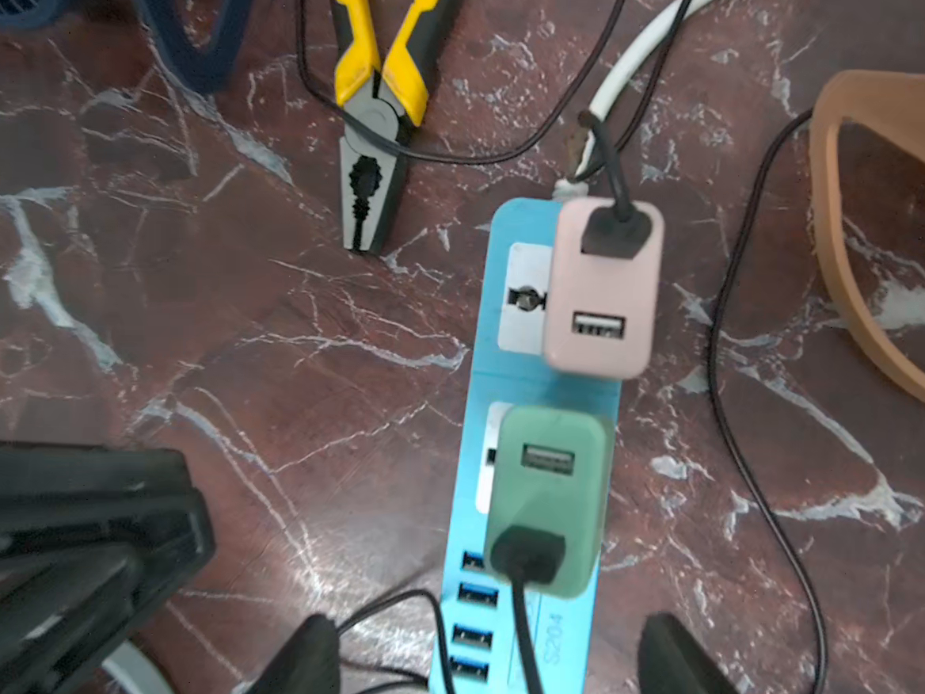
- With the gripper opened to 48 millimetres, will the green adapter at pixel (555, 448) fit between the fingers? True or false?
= True
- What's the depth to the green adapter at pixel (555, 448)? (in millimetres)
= 126
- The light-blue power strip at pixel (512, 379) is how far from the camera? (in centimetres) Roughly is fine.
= 17
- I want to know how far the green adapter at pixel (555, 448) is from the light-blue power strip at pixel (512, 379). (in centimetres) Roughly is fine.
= 5
